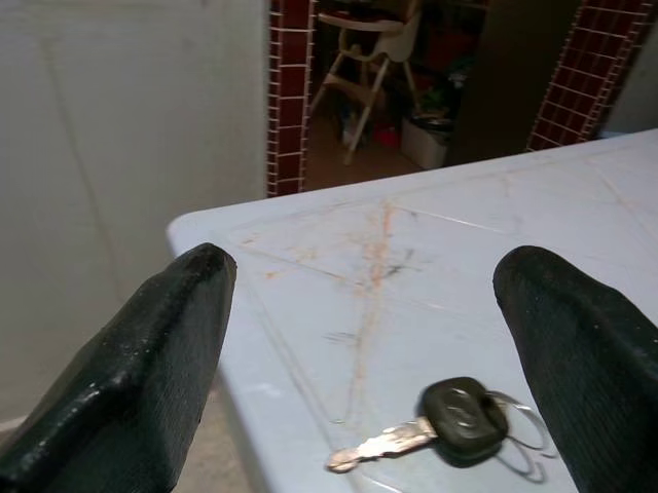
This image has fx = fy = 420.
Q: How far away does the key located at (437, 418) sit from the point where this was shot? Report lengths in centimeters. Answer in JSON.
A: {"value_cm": 17.7}
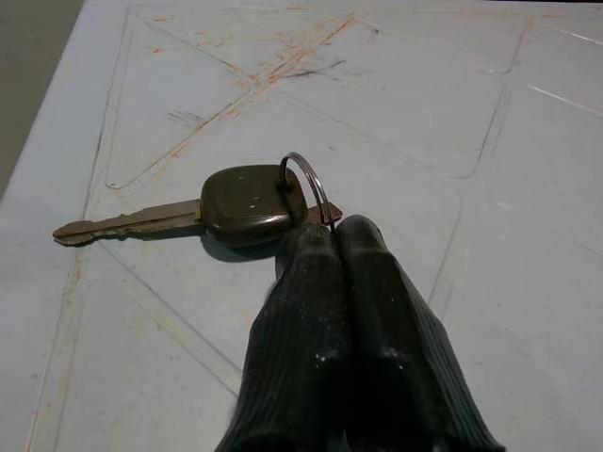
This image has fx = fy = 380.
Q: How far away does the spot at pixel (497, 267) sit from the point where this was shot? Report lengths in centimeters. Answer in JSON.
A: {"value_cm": 12.7}
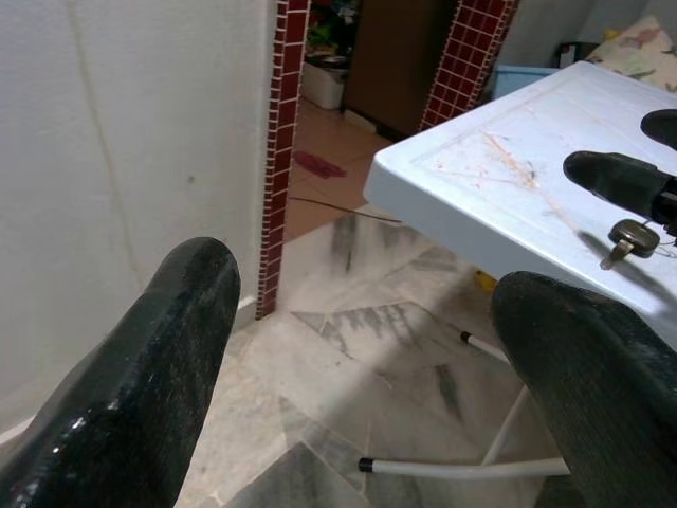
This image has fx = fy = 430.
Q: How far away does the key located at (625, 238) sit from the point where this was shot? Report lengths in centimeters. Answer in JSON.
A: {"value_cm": 34.0}
